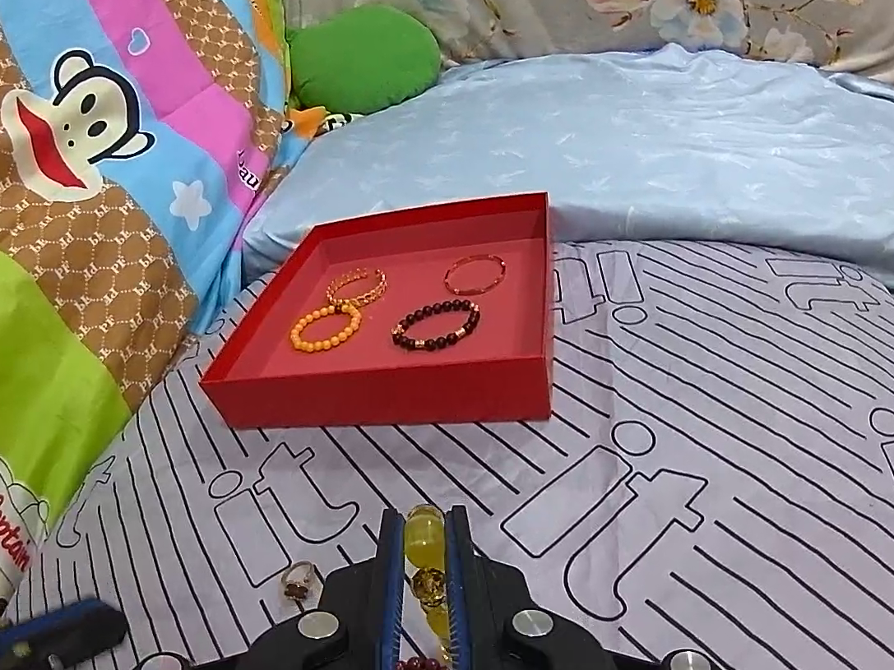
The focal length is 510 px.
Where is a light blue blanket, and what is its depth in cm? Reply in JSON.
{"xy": [671, 142], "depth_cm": 50.5}
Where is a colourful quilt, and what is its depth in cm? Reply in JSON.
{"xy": [27, 127], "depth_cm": 34.9}
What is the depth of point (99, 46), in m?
0.414
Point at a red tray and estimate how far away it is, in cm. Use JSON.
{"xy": [493, 372], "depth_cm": 28.0}
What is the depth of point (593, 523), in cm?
24.4
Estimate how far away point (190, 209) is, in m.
0.507
